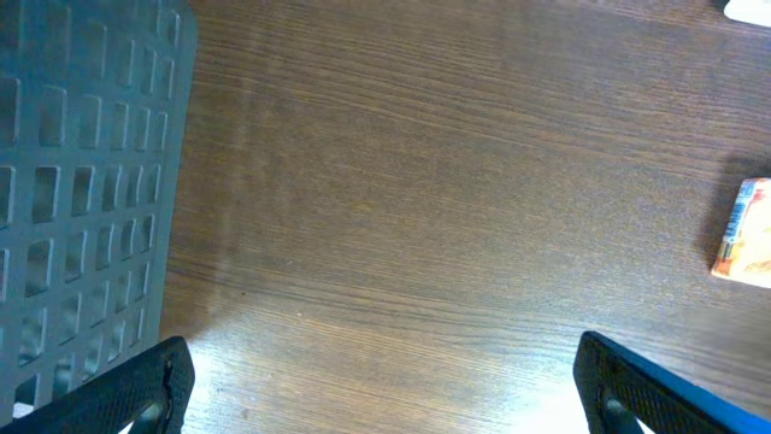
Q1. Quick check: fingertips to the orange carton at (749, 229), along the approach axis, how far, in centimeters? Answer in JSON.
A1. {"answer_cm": 17.4}

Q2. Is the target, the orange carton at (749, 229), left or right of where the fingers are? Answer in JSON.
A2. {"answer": "right"}

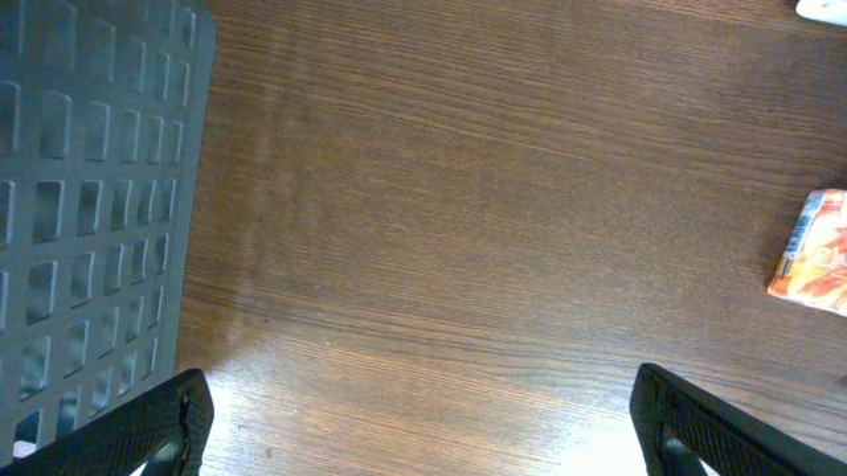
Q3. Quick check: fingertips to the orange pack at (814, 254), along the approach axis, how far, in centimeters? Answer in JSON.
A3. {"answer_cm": 17.3}

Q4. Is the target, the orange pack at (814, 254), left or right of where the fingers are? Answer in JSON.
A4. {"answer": "right"}

